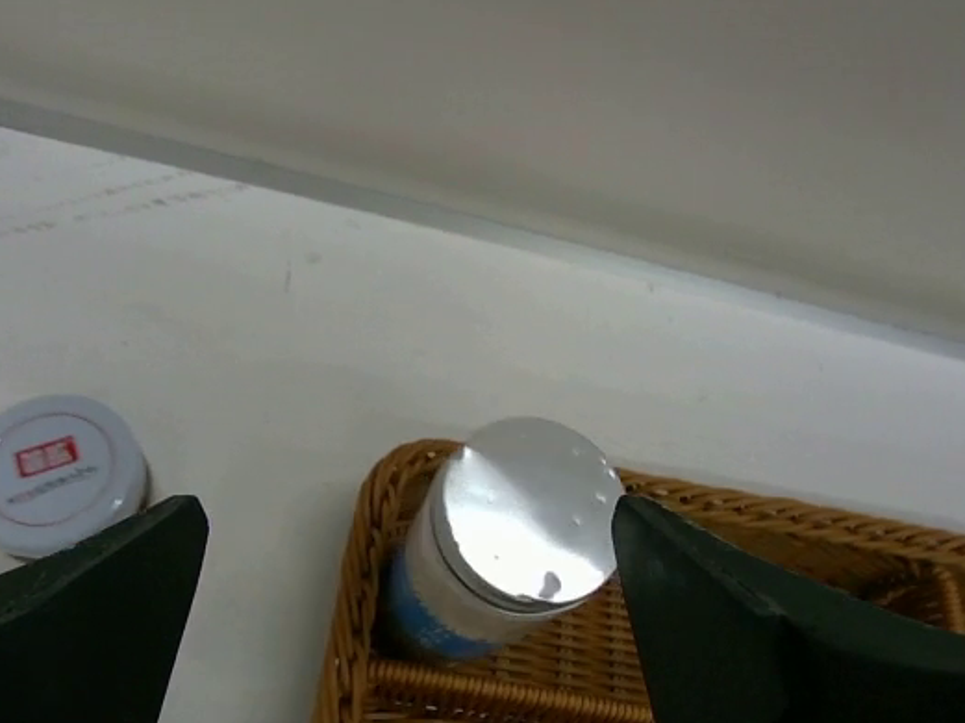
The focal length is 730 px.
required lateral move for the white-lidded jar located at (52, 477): left
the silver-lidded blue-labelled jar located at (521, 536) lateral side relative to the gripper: right
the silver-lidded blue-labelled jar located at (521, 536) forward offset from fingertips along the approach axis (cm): 2.6
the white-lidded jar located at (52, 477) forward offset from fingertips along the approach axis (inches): 2.7
